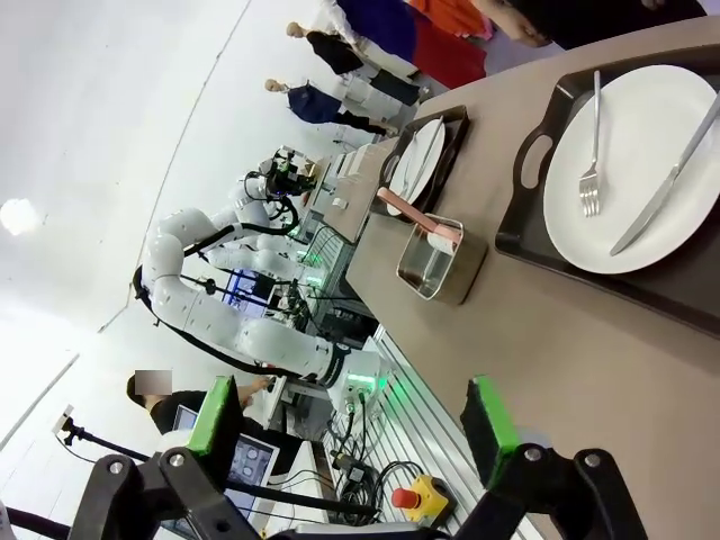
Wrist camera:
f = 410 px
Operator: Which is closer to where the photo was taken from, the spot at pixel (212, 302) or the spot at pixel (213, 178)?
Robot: The spot at pixel (212, 302)
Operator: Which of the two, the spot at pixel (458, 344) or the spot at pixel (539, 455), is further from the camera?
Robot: The spot at pixel (458, 344)
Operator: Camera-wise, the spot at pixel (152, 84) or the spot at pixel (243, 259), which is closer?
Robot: The spot at pixel (243, 259)
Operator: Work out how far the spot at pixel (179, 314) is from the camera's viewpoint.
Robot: 94.0 centimeters
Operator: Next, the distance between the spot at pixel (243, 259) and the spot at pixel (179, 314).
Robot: 124.9 centimeters
